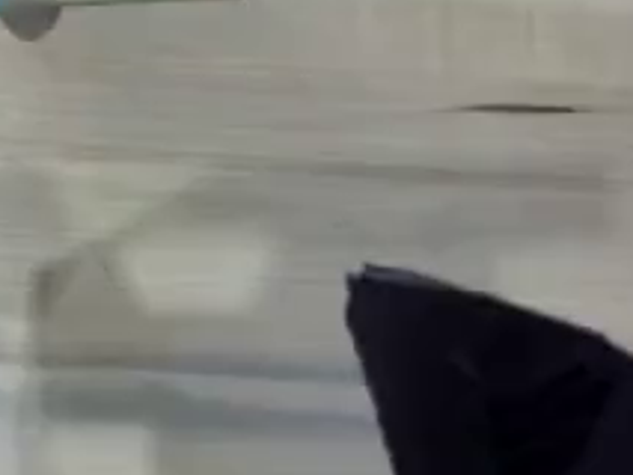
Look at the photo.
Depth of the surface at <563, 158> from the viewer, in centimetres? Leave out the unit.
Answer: 49.1
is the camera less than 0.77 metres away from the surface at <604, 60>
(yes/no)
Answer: Yes
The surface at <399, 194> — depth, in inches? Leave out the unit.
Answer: 18.8
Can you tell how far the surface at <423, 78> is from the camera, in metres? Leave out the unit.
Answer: 0.480
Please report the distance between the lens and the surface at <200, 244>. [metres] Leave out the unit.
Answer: 0.462
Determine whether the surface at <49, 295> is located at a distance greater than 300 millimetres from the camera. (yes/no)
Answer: Yes
